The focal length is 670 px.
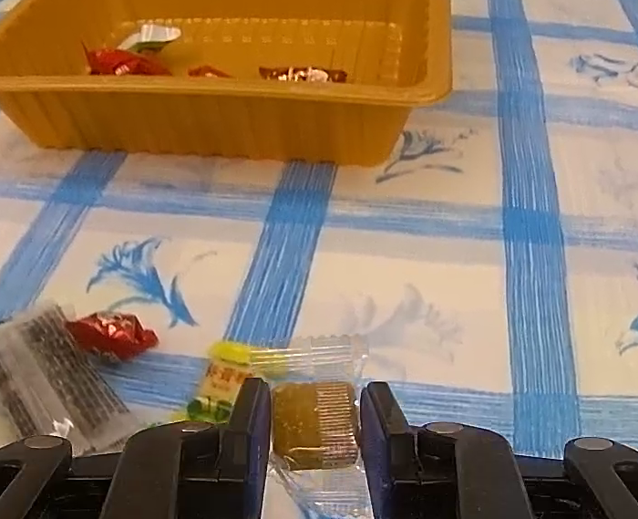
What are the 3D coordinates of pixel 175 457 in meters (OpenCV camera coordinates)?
(-0.019, 0.026, 0.085)

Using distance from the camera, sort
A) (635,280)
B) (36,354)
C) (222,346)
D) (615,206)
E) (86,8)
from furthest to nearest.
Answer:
(86,8)
(615,206)
(635,280)
(222,346)
(36,354)

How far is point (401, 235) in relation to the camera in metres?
0.316

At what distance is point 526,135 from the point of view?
0.370 metres

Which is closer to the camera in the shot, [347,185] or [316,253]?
[316,253]

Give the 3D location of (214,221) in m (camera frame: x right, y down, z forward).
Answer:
(-0.050, -0.018, 0.328)

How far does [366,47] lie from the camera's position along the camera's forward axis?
0.437 metres

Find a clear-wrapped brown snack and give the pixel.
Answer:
(314,413)

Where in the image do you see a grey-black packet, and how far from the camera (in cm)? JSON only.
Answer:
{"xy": [48, 379], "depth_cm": 23.5}

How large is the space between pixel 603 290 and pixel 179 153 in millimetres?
230

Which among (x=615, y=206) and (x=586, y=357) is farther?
(x=615, y=206)

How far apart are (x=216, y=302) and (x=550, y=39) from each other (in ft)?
1.034

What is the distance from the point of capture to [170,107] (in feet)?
1.083

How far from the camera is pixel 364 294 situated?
0.953 feet

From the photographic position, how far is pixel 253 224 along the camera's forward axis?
325 mm

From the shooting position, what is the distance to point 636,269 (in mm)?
291

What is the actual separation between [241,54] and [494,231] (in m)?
0.221

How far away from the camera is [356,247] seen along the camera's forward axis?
31.1 cm

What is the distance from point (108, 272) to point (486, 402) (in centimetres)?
17.6
